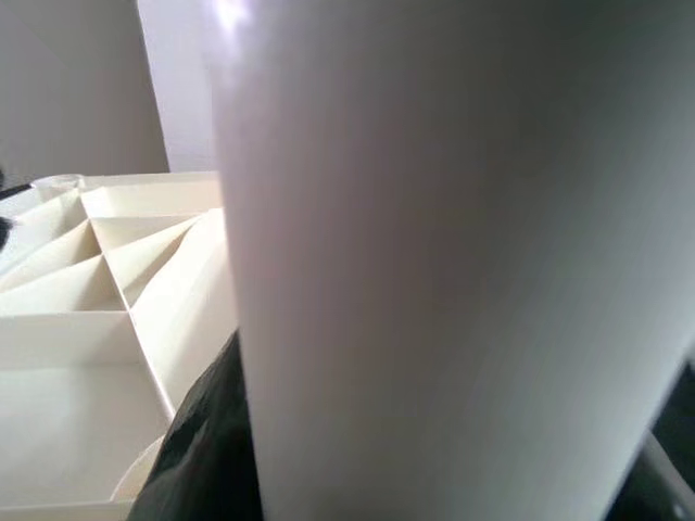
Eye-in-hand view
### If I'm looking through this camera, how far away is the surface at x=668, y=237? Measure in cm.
Depth: 4.8 cm.

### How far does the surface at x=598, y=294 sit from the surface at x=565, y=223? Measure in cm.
Looks like 1.0 cm.

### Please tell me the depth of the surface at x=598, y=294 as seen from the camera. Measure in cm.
I'd estimate 5.0 cm.

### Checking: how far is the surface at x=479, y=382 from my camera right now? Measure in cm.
Estimated at 5.3 cm.

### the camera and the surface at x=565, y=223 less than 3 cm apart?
no

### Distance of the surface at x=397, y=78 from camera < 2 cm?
no

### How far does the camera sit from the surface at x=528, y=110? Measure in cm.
Roughly 4.3 cm from the viewpoint.

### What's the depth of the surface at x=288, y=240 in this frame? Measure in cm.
5.5 cm.

